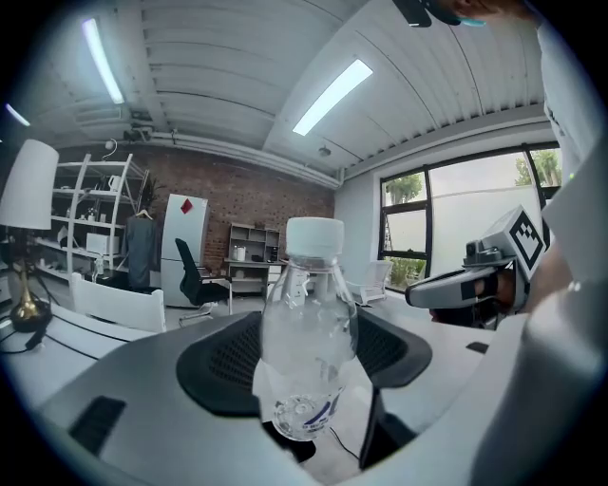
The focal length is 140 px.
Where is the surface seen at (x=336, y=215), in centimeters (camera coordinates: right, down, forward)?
(76.7, -61.8, 340.9)

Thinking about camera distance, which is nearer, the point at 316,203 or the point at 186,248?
the point at 186,248

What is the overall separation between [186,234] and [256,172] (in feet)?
5.672

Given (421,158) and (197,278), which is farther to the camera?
(421,158)

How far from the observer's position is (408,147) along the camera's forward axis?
5.684 ft

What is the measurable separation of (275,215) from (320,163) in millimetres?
1562

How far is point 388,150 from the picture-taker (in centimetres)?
206.3

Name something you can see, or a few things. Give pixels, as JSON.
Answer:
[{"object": "bottle", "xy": [307, 332]}]

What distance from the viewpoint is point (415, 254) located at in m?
2.028

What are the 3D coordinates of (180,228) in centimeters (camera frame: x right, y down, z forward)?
(-159.7, -16.6, 148.5)

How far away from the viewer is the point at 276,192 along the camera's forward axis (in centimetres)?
277.0

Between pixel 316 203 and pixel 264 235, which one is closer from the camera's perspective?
pixel 264 235

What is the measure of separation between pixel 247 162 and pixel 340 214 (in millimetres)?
2290

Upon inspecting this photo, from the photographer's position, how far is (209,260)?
2.186 meters

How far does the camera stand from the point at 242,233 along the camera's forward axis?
2.408 metres

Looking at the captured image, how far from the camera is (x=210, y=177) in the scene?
2141mm

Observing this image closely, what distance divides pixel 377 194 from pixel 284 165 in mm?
1872

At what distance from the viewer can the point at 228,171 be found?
2290 millimetres
